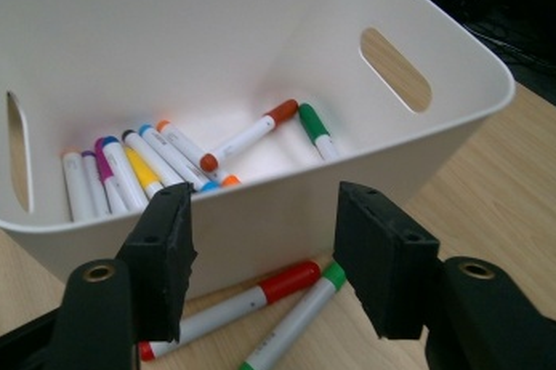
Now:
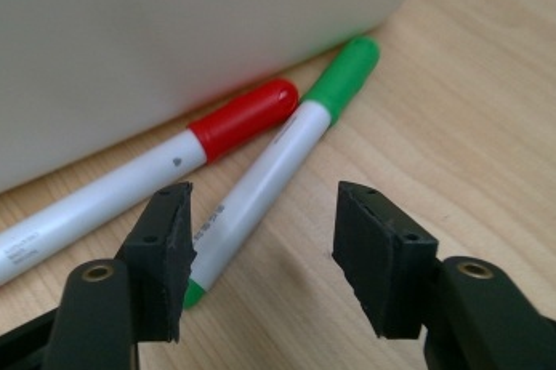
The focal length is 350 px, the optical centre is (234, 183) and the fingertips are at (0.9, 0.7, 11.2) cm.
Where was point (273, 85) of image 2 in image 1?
[305, 265]
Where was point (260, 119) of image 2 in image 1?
[298, 283]
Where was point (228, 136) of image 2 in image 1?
[280, 291]
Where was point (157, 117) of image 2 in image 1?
[242, 275]
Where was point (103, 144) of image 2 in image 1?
[213, 288]
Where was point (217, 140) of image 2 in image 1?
[274, 293]
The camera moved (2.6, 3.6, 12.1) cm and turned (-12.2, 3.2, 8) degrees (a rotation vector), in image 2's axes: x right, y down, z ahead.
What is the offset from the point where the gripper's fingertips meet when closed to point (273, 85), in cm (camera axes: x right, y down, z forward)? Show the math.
Same point in image 1: (305, 265)
Lens distortion: small
Without the rotation = (305, 265) rotated by (12.2, -3.2, -8) degrees = (289, 180)
Parallax in y = 180 - 85 = 95 px
Pixels from centre = 180 - 183 = -3 px
Depth = (focal length * move down - pixels from centre * move ahead) / parallax = (350 * 3.6 - (-3) * 12.1) / 95 = (1260 - (-36.3)) / 95 = 1296.3 / 95 = 13.6 cm
Right of the camera = (x - centre x) * depth / focal length = (273 - 234) * 13.6 / 350 = 1.5 cm
Down from the camera = (y - centre y) * depth / focal length = (85 - 183) * 13.6 / 350 = -3.8 cm
From the fingertips = (right, down, depth) - fingertips = (1.5, -3.8, 13.6) - (0.9, 0.7, 11.2) = (0.6, -4.5, 2.4) cm
Between the fingers? no
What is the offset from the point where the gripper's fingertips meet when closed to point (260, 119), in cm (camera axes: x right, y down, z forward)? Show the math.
Same point in image 1: (298, 283)
Lens distortion: small
Without the rotation = (298, 283) rotated by (12.2, -3.2, -8) degrees = (284, 198)
Parallax in y = 198 - 119 = 79 px
Pixels from centre = 198 - 183 = 15 px
Depth = (focal length * move down - pixels from centre * move ahead) / parallax = (350 * 3.6 - 15 * 12.1) / 79 = (1260 - 181.5) / 79 = 1078.5 / 79 = 13.7 cm
Right of the camera = (x - centre x) * depth / focal length = (260 - 234) * 13.7 / 350 = 1.0 cm
Down from the camera = (y - centre y) * depth / focal length = (119 - 183) * 13.7 / 350 = -2.5 cm
From the fingertips = (right, down, depth) - fingertips = (1.0, -2.5, 13.7) - (0.9, 0.7, 11.2) = (0.1, -3.2, 2.5) cm
Between the fingers? no
